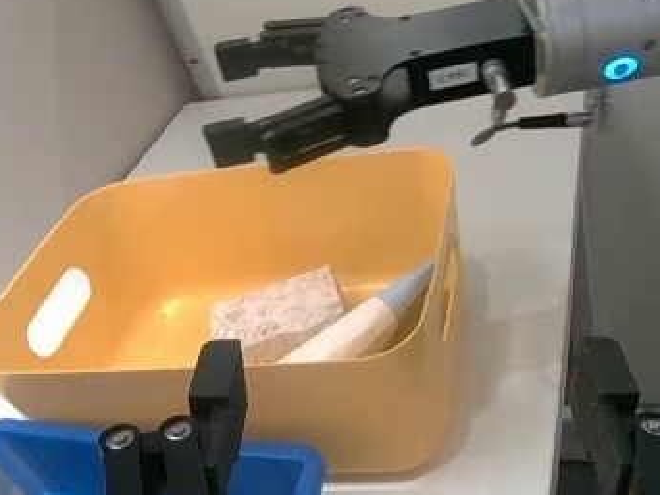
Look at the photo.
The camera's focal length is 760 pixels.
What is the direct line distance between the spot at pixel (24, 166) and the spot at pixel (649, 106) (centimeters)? 60.9cm
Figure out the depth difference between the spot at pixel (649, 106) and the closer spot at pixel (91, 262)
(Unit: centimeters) 23.1cm
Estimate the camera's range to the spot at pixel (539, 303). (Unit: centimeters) 51.8cm
